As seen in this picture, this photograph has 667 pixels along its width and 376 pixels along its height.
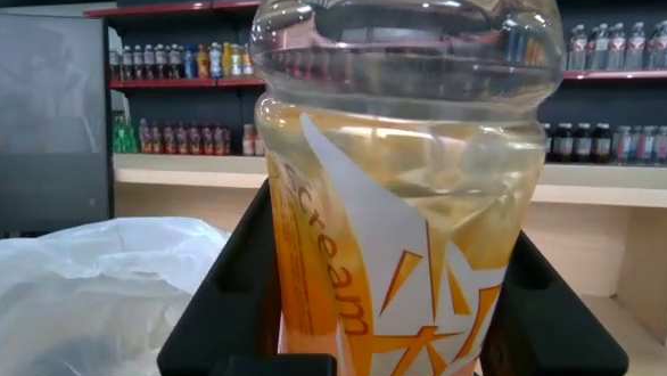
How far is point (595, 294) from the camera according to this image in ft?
1.643

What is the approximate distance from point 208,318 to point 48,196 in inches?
22.17

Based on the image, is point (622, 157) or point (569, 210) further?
point (622, 157)

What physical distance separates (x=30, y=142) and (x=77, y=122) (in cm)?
6.7

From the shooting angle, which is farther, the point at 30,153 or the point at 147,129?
the point at 147,129

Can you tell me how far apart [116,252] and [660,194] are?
1.785 feet

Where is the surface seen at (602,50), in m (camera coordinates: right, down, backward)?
(1.229, -0.627, -1.675)

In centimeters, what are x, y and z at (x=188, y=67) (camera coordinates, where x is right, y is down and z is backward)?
(-72.8, -60.4, -190.8)

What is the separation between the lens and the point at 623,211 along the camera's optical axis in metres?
0.465

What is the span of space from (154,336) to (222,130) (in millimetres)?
1650

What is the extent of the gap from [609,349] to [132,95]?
2332mm

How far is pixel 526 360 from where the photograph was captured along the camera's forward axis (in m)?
0.067

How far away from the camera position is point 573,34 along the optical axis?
5.574 feet

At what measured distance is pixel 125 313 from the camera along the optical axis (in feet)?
1.347

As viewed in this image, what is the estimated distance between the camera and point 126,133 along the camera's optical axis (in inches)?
76.94

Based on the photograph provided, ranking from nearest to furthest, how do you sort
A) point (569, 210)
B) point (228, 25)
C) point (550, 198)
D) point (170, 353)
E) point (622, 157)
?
1. point (170, 353)
2. point (550, 198)
3. point (569, 210)
4. point (622, 157)
5. point (228, 25)

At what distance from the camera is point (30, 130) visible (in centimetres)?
50.5

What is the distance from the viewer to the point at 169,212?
0.609m

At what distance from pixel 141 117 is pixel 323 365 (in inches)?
90.85

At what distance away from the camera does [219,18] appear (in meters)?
1.817

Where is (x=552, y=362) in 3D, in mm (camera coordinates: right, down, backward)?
(37, 30, -62)

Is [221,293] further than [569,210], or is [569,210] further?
[569,210]

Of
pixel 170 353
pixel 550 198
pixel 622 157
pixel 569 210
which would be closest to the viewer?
pixel 170 353
